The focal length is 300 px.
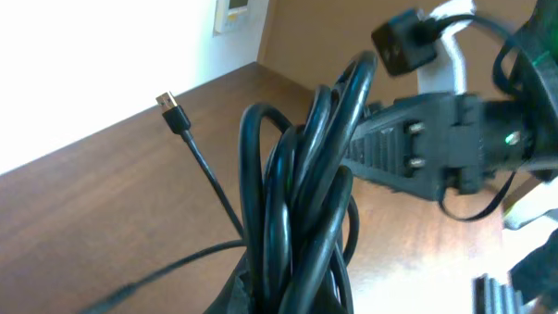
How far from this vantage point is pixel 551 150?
20.0cm

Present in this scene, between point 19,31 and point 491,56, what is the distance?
2.919 feet

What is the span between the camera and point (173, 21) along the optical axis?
60.7cm

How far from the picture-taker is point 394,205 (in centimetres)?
63.4

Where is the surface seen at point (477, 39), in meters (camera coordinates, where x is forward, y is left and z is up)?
(0.681, -0.464, 0.274)

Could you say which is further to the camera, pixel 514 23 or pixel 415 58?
pixel 514 23

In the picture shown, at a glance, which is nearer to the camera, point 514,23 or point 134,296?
point 134,296

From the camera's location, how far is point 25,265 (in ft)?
1.261

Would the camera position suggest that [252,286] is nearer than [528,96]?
Yes

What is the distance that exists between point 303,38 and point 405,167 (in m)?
0.778

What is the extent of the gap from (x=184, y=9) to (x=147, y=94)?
19.4 centimetres

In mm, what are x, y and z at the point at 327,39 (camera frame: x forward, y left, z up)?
(845, -137, 334)

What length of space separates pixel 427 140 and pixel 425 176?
0.072 ft

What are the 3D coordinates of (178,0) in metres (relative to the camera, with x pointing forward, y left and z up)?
(0.590, 0.199, 0.309)

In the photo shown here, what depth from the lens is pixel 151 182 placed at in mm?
526

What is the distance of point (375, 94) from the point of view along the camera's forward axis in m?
0.844

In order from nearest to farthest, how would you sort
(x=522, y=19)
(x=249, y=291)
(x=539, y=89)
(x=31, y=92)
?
(x=249, y=291), (x=539, y=89), (x=31, y=92), (x=522, y=19)

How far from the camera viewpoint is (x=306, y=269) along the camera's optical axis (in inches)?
2.78

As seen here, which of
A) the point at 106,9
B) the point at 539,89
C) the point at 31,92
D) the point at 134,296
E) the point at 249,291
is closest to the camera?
the point at 249,291

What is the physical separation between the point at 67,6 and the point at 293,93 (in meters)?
0.580

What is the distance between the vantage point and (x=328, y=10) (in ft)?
2.651

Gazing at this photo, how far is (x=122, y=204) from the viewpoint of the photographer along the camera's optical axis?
482 mm
